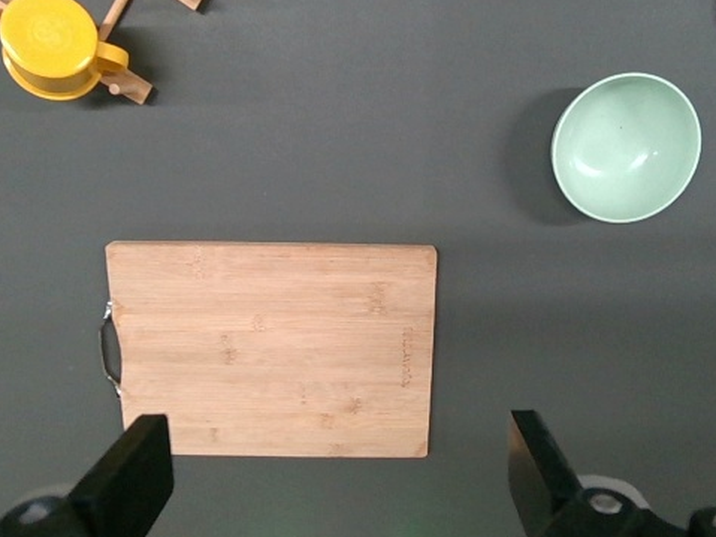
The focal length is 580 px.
> What distance is there between the pale green bowl seen at 628,138 and the cutting board seen at 272,350? Use meters.
~0.415 metres
> Please work out how wide the pale green bowl is. Use meters.
~0.131 metres
> Quick one: depth of the cutting board seen at 272,350? Use meters.
~0.605 metres
> Planning a pinch grasp: is the cutting board seen at 272,350 narrower than the 0.8 metres finger gap? Return a boolean.
True
